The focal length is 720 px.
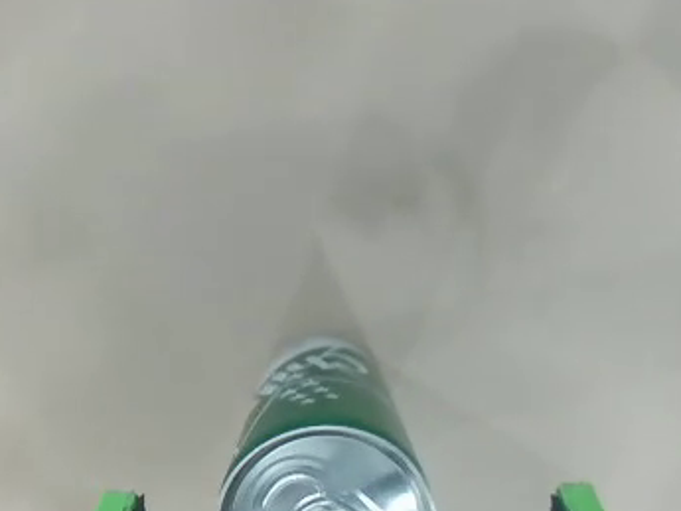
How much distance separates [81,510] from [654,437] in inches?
10.08

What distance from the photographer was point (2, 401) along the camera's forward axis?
28.2 cm

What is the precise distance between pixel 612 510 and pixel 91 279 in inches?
9.81

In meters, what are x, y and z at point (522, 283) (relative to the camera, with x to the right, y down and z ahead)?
(0.075, 0.011, 0.288)

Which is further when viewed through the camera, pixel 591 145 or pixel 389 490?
pixel 591 145

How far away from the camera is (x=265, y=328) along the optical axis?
0.28m

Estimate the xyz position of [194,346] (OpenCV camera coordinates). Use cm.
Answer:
(-5.9, 3.7, 28.5)

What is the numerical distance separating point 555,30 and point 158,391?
0.739ft

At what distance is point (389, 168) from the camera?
0.28 m

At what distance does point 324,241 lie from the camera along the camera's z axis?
0.935 ft

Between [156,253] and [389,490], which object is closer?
[389,490]

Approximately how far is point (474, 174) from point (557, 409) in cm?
10.5

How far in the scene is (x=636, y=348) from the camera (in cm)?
29.1

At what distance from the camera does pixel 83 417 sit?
28.4 centimetres

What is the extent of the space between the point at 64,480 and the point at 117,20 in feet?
0.65

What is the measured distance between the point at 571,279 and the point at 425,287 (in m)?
0.06

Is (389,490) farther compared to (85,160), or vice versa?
(85,160)

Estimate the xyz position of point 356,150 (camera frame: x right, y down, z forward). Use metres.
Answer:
(0.006, -0.042, 0.284)

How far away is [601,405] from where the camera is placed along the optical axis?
0.955ft

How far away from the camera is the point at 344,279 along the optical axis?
0.29m

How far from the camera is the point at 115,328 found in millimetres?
283
